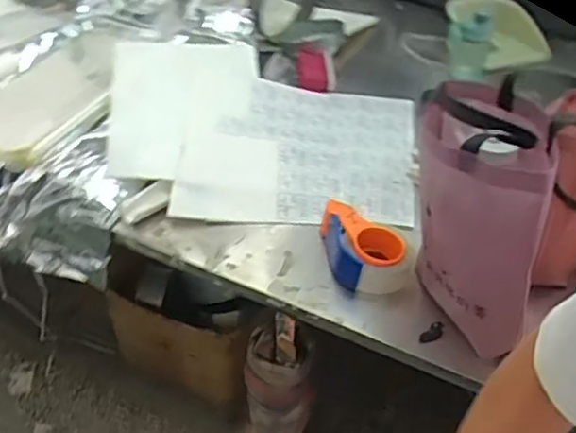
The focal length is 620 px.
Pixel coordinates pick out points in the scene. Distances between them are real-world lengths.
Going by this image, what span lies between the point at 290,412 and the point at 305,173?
0.41 meters

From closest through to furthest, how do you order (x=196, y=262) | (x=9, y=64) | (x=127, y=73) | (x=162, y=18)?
(x=196, y=262)
(x=127, y=73)
(x=9, y=64)
(x=162, y=18)

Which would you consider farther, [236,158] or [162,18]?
[162,18]

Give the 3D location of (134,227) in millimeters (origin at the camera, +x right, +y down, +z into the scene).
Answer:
(-252, 18, 1013)

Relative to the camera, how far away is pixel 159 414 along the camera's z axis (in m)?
1.45

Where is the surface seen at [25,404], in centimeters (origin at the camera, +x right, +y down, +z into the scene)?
(-63.8, 45.6, 150.0)

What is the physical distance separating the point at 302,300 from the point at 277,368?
15.9 cm

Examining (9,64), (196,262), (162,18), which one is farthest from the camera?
(162,18)

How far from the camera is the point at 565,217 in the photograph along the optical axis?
868 millimetres

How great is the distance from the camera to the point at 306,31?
138.9 cm

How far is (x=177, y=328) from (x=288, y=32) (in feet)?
2.33

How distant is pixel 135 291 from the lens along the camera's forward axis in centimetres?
141.9

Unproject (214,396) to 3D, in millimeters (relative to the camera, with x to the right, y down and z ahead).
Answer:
(-164, 403, 1379)

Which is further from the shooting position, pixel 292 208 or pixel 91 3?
pixel 91 3

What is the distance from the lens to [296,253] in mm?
965

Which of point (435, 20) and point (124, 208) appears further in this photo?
point (435, 20)

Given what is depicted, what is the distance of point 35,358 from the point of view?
61.29 inches

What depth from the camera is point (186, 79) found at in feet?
3.80

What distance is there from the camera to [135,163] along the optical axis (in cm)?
118.7

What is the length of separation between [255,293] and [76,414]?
78.3 centimetres

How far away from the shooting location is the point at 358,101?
127.0 cm

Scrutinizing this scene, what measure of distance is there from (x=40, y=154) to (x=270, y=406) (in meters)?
0.57

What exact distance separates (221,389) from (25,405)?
514mm
